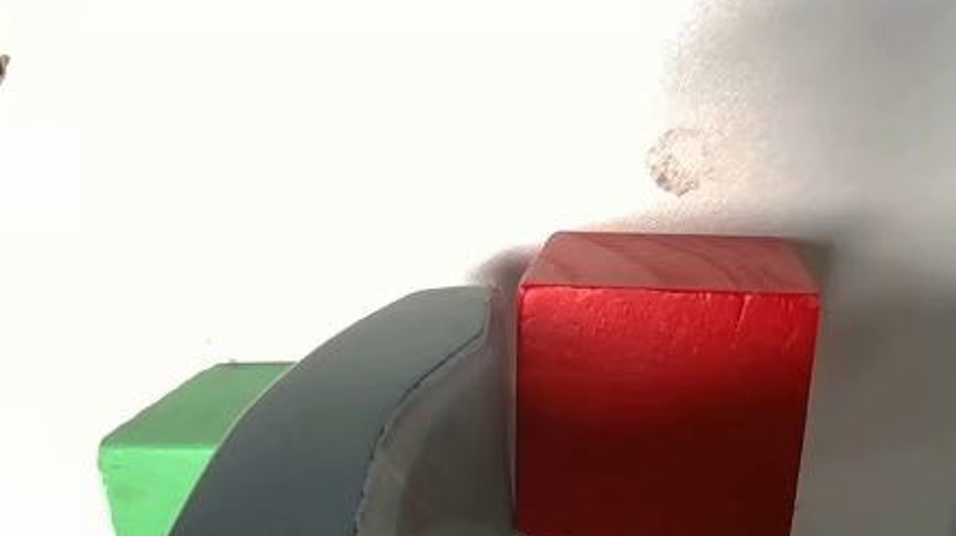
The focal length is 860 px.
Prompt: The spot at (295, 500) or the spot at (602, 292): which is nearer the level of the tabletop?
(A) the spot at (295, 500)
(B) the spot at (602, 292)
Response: B

